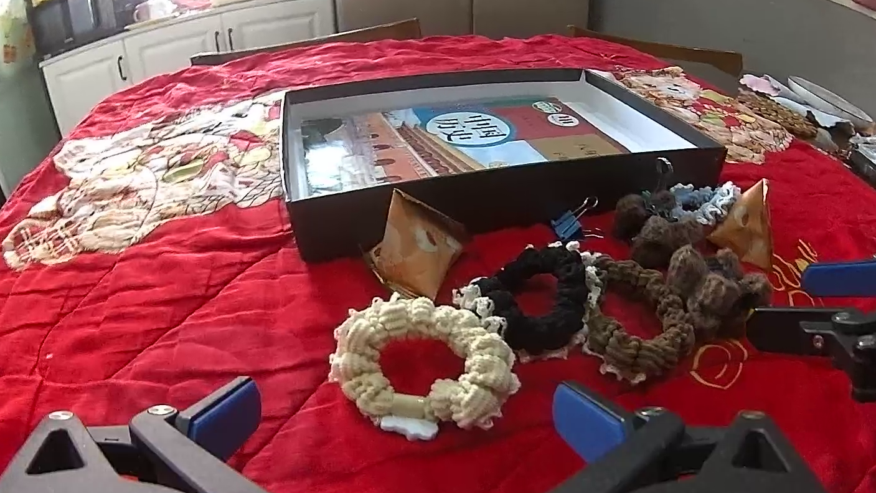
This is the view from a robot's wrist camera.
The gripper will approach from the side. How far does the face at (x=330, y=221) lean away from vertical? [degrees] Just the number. 3
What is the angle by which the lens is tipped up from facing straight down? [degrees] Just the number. 53
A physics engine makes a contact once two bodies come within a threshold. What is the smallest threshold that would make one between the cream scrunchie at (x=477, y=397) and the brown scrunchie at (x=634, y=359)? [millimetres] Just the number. 41
